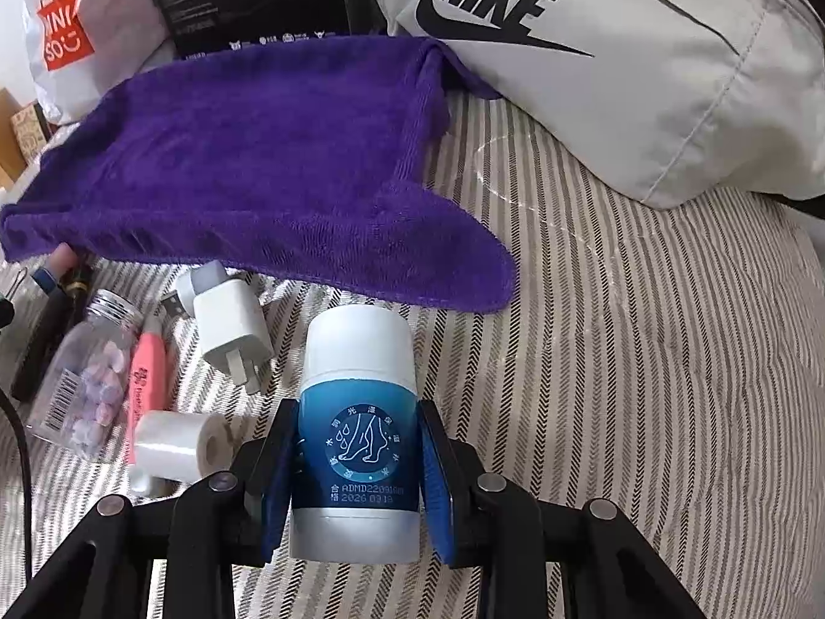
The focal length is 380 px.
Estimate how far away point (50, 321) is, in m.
0.172
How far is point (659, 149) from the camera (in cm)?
13.7
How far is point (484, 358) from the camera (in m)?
0.147
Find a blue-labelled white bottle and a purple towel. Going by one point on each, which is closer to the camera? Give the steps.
Blue-labelled white bottle: at (358, 460), depth ≈ 8.9 cm
Purple towel: at (276, 160), depth ≈ 21.9 cm
Comparison: 8.9 < 21.9
Closer: blue-labelled white bottle
